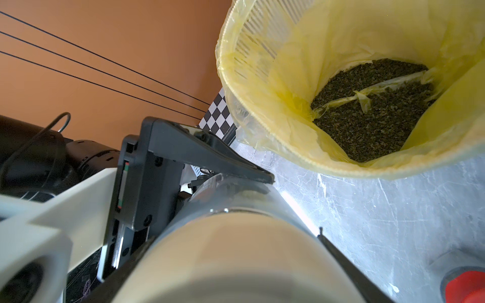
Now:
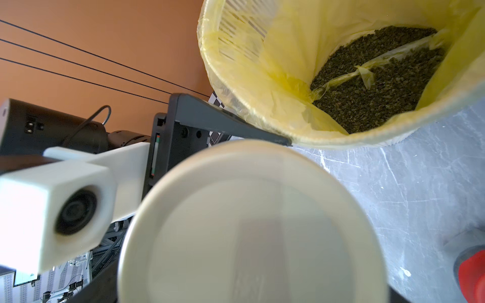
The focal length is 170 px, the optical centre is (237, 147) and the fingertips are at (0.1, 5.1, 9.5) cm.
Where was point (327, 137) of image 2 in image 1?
[344, 169]
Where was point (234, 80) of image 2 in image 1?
[252, 103]
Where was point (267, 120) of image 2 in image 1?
[288, 148]
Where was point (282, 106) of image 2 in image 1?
[296, 132]
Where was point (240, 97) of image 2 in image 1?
[260, 122]
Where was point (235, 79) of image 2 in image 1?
[253, 102]
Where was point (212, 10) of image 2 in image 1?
[230, 32]
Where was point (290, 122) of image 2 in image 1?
[309, 150]
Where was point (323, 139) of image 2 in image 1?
[342, 170]
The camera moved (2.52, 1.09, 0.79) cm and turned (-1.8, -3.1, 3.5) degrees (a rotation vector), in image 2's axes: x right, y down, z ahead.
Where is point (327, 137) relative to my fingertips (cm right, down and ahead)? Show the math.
In image 1: (344, 169)
Lens distortion: small
Without the rotation = (344, 169) rotated by (1.8, 3.1, -3.5) degrees = (358, 157)
Parallax in x = 358 - 327 = 31 px
Pixels from centre = 358 - 237 = 121 px
Depth = (focal length × move right - pixels from centre × move ahead) / parallax = (170 × 2.52 - 121 × 0.79) / 31 = (428.4 - 95.59) / 31 = 332.81 / 31 = 10.7 cm
Right of the camera = (x - centre x) × depth / focal length = (327 - 237) × 10.7 / 170 = 5.7 cm
Down from the camera = (y - centre y) × depth / focal length = (137 - 147) × 10.7 / 170 = -0.6 cm
Offset = (right, down, depth) - fingertips = (5.7, -0.6, 10.7) - (0.1, 5.1, 9.5) = (5.6, -5.7, 1.2) cm
Between the fingers? no
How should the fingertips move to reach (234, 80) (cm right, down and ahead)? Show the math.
In image 1: (252, 103)
Lens distortion: small
Without the rotation = (252, 103) rotated by (1.8, 3.1, -3.5) degrees = (259, 96)
Parallax in x = 259 - 234 = 25 px
Pixels from centre = 259 - 237 = 22 px
Depth = (focal length × move right - pixels from centre × move ahead) / parallax = (170 × 2.52 - 22 × 0.79) / 25 = (428.4 - 17.38) / 25 = 411.02 / 25 = 16.4 cm
Right of the camera ≈ -0.2 cm
Down from the camera ≈ -6.0 cm
Offset = (right, down, depth) - fingertips = (-0.2, -6.0, 16.4) - (0.1, 5.1, 9.5) = (-0.3, -11.1, 6.9) cm
Between the fingers? no
